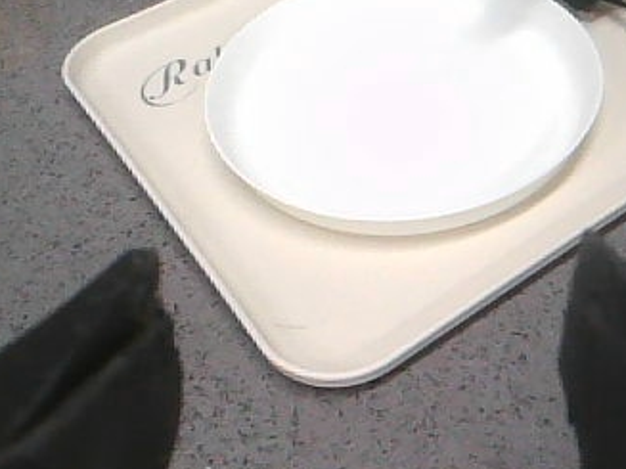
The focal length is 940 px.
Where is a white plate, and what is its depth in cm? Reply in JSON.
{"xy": [401, 98], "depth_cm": 44.9}
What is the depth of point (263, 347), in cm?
33.9
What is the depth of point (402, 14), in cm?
49.6
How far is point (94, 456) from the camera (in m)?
0.086
